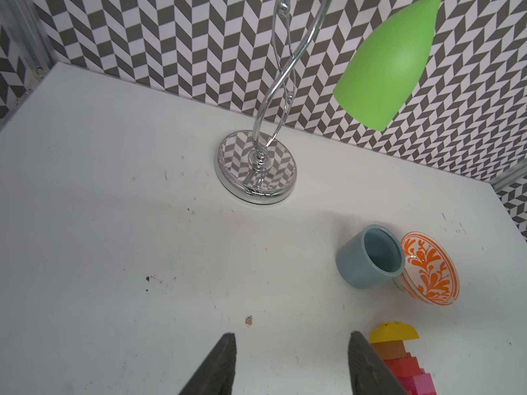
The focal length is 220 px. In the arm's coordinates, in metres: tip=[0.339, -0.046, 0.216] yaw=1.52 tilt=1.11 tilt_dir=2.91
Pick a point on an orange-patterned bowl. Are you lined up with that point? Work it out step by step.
Orange-patterned bowl: pixel (427, 280)
Spot straight below the gripper: (222, 362)
Gap right in the image ≈ 0.337 m
Gap up in the image ≈ 0.121 m
Image right, in the arm's axes = (cos(yaw), sin(yaw)) = (cos(1.52), sin(1.52)) = (0.051, 0.999)
Image up, in the arm's axes = (-sin(yaw), cos(yaw)) = (-0.999, 0.051)
Move = gap right · image right + gap up · image up = 0.337 · (0.051, 0.999) + 0.121 · (-0.999, 0.051) = (-0.104, 0.343) m
New position = tip + move = (0.339, -0.046) + (-0.104, 0.343) = (0.235, 0.297) m
Distance to move = √((-0.104)² + 0.343²) = 0.358 m
Lined up (within 0.02 m)? 0.358 ≥ 0.02, so no
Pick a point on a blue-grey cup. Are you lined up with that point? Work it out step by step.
Blue-grey cup: pixel (364, 258)
Spot straight below the gripper: (222, 362)
Gap right in the image ≈ 0.166 m
Gap up in the image ≈ 0.114 m
Image right, in the arm's axes = (cos(yaw), sin(yaw)) = (cos(1.52), sin(1.52)) = (0.051, 0.999)
Image up, in the arm's axes = (-sin(yaw), cos(yaw)) = (-0.999, 0.051)
Move = gap right · image right + gap up · image up = 0.166 · (0.051, 0.999) + 0.114 · (-0.999, 0.051) = (-0.105, 0.172) m
New position = tip + move = (0.339, -0.046) + (-0.105, 0.172) = (0.234, 0.126) m
Distance to move = √((-0.105)² + 0.172²) = 0.202 m
Lined up (within 0.02 m)? 0.202 ≥ 0.02, so no
